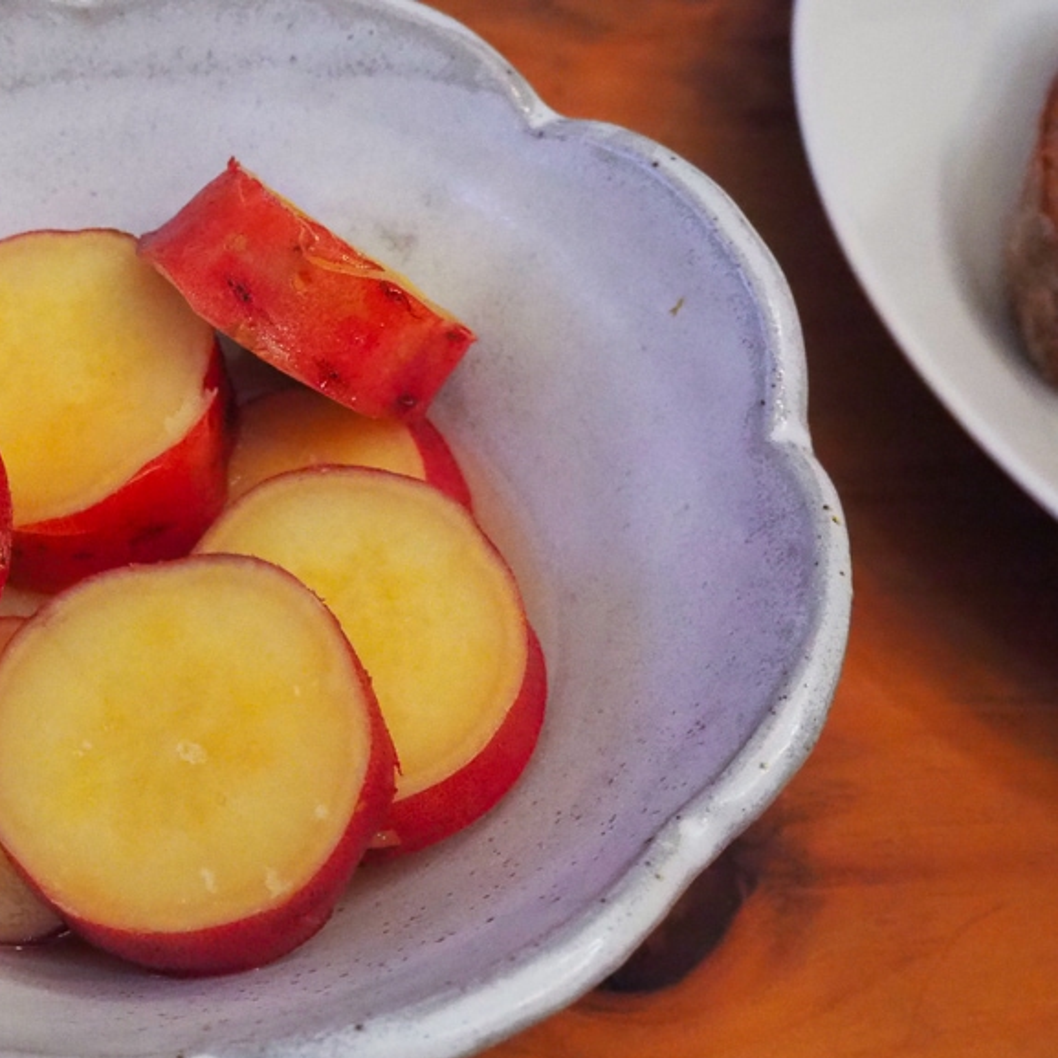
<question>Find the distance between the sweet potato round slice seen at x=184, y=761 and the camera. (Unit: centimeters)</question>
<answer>~18.3 cm</answer>
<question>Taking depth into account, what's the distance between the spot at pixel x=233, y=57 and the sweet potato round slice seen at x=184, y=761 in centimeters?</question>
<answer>~10.7 cm</answer>
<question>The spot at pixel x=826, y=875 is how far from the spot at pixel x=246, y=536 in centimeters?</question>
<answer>~9.1 cm</answer>
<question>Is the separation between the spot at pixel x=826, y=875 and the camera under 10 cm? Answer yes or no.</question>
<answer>No</answer>
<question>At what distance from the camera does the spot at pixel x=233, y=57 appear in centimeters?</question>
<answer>~23.3 cm</answer>
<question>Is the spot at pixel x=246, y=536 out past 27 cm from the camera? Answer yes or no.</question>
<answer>No</answer>
